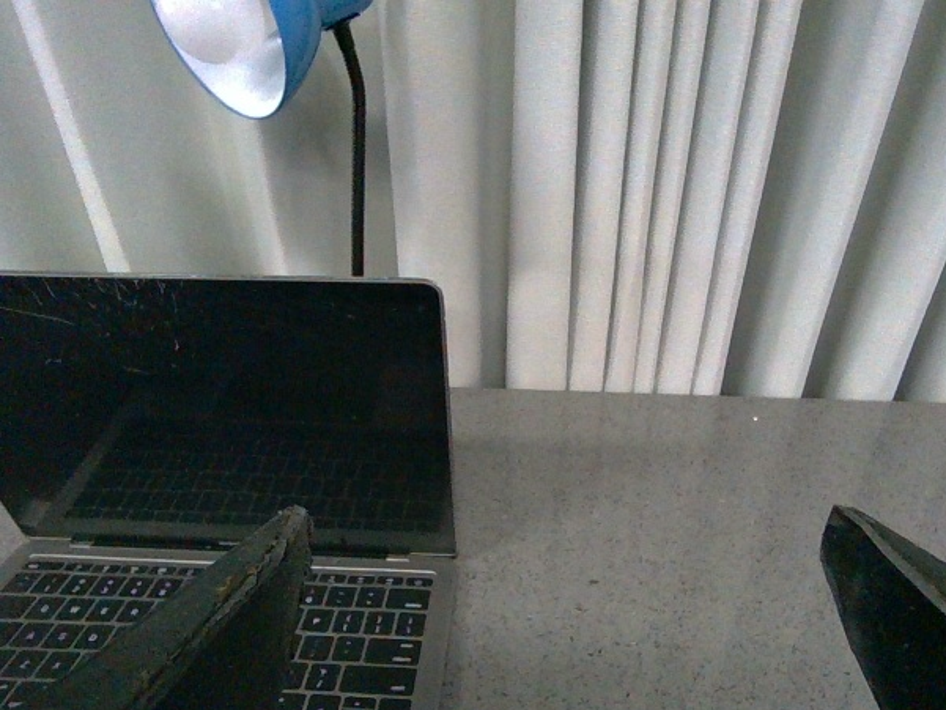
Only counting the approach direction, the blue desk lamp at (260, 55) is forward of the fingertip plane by 336 millimetres.
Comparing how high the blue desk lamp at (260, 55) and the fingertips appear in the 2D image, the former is higher.
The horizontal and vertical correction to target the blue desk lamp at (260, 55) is 153 millimetres left and 54 millimetres up.
